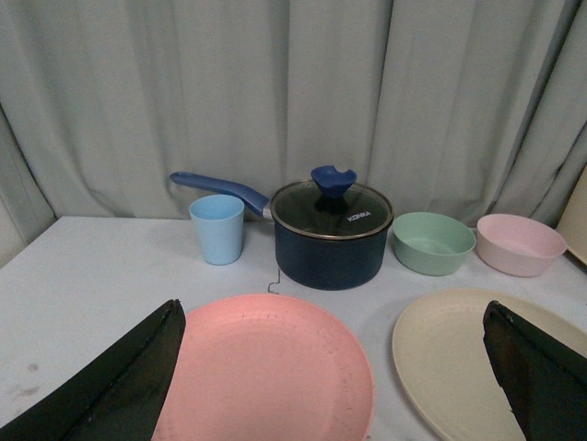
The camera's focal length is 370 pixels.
How far off is point (309, 53) from whoever took this picture (m)? -> The depth is 0.476 metres.
Range to the pink plate located at (266, 369) (m)? -> Somewhere near 0.383 metres.
Is point (79, 60) more than 1.2 metres from where the picture was taken? (Y/N) -> N
